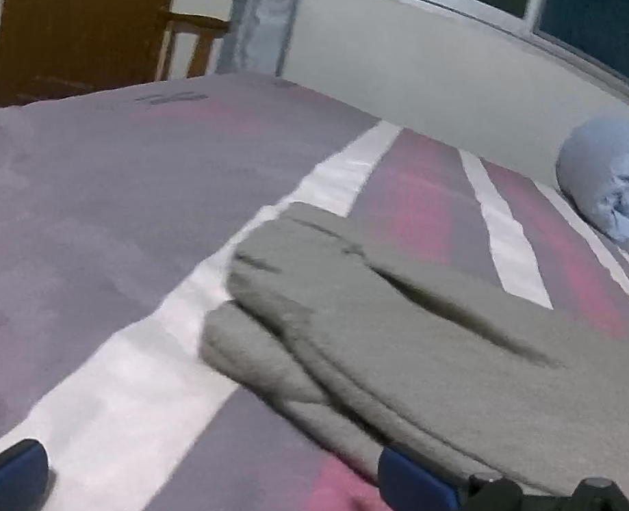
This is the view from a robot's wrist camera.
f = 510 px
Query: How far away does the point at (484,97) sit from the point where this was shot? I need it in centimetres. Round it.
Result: 162 cm
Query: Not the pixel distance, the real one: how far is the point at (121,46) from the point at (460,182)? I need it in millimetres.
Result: 1465 mm
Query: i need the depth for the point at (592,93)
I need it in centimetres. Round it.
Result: 155 cm
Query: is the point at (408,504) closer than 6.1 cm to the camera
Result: no
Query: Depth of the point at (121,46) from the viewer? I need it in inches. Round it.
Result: 67 in
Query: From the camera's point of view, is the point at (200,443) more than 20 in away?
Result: no
